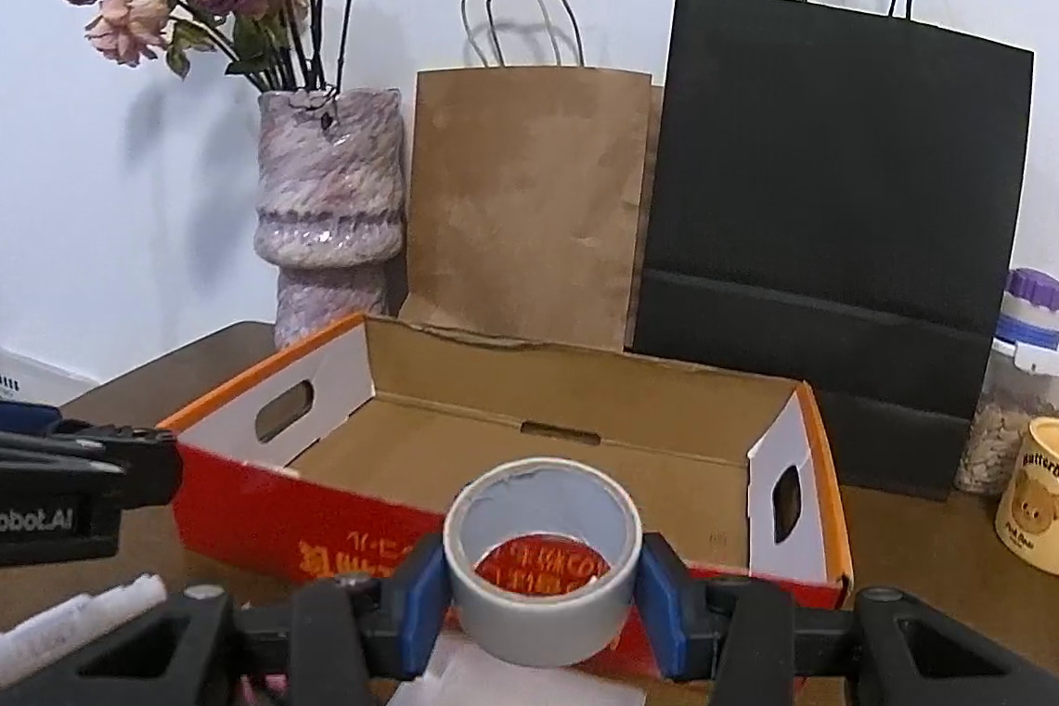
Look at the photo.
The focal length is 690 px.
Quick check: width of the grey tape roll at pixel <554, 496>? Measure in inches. approximately 1.5 inches
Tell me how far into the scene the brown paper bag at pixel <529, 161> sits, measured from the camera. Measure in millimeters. approximately 519 millimeters
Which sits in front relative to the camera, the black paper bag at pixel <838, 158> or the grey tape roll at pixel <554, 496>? the grey tape roll
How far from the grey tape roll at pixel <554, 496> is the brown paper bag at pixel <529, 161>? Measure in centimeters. approximately 41.6 centimeters
